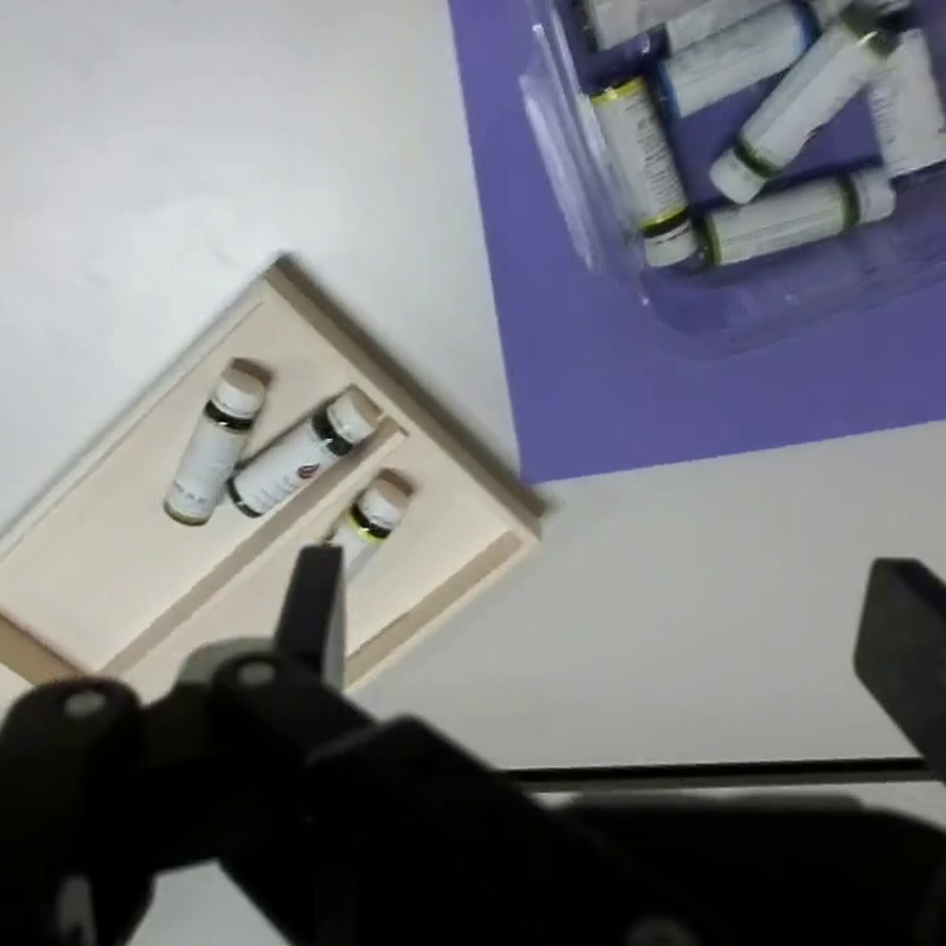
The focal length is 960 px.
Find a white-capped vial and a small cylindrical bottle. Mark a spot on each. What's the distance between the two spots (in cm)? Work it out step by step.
White-capped vial: at (641, 155), depth: about 38.5 cm
Small cylindrical bottle: at (373, 517), depth: about 46.4 cm
Difference across the image: about 18.5 cm
Depth difference = 46.4 - 38.5 = 7.9 cm
Total distance = sqrt(difference across the image^2 + depth difference^2) = sqrt(18.5^2 + 7.9^2) = 20.1 cm
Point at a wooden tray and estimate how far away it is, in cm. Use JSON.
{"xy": [104, 589], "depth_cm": 50.7}
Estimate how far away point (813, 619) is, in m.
0.519
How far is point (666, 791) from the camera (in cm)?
57.3
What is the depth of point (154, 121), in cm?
40.5
